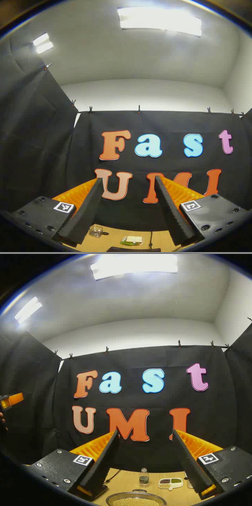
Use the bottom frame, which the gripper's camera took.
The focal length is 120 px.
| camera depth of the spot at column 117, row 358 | 99.4 centimeters |
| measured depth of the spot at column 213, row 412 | 58.5 centimeters |
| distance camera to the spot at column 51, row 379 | 99.2 centimeters |
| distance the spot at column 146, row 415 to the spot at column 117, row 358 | 60.5 centimeters |
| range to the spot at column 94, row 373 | 96.8 centimeters |
